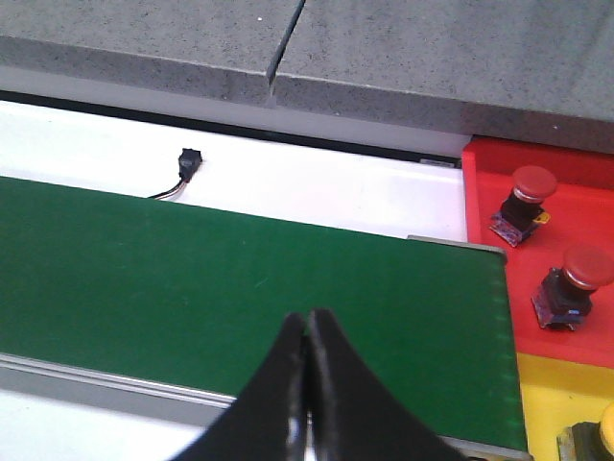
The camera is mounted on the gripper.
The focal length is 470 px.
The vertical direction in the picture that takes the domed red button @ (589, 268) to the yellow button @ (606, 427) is down.
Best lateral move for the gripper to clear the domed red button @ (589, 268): left.
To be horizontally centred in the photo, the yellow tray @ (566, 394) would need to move left.
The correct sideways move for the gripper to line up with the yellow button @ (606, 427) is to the right.
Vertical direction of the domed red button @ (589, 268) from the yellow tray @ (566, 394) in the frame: up
